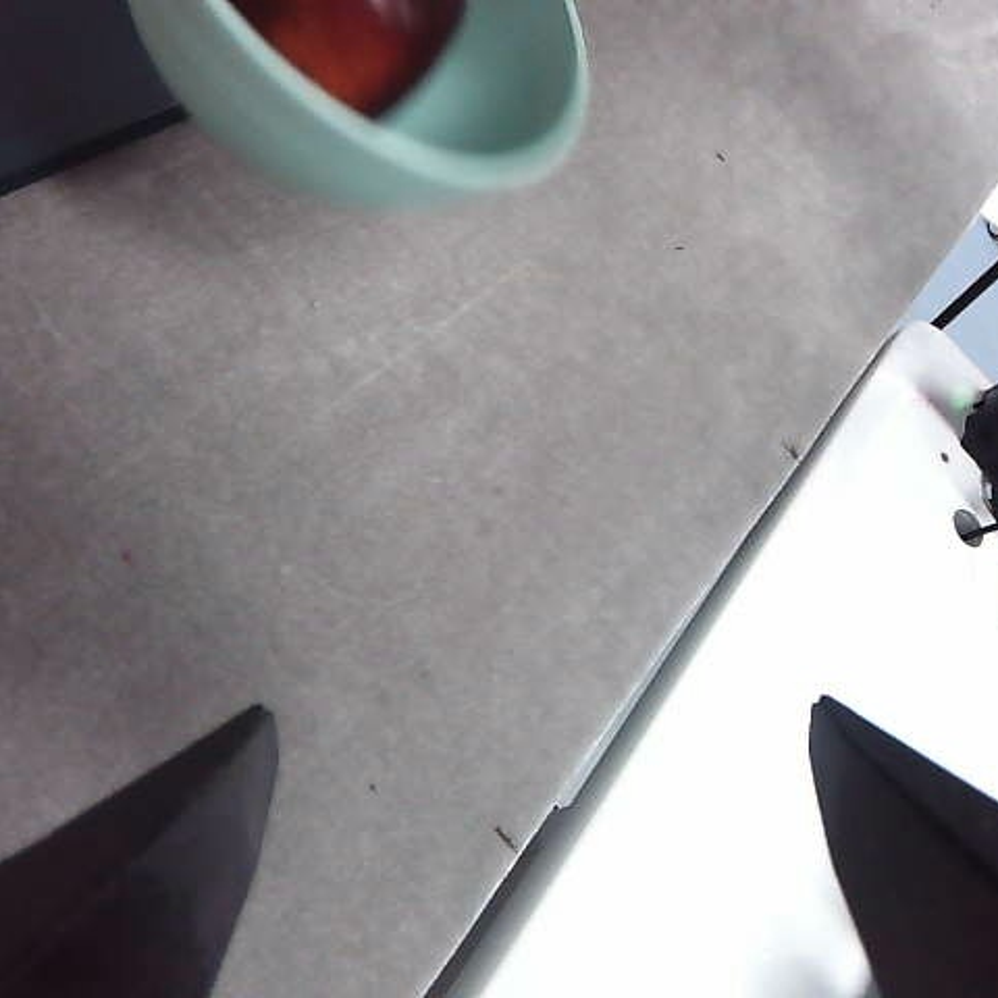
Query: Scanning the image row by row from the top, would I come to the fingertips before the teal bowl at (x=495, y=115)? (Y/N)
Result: N.
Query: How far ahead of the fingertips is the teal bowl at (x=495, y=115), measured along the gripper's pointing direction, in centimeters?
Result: Around 22.4 centimeters forward.
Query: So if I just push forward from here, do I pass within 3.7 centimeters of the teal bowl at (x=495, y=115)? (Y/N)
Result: N
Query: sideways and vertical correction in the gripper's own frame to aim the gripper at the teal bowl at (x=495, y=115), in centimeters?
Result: Move 1.7 centimeters left and 8.0 centimeters up.
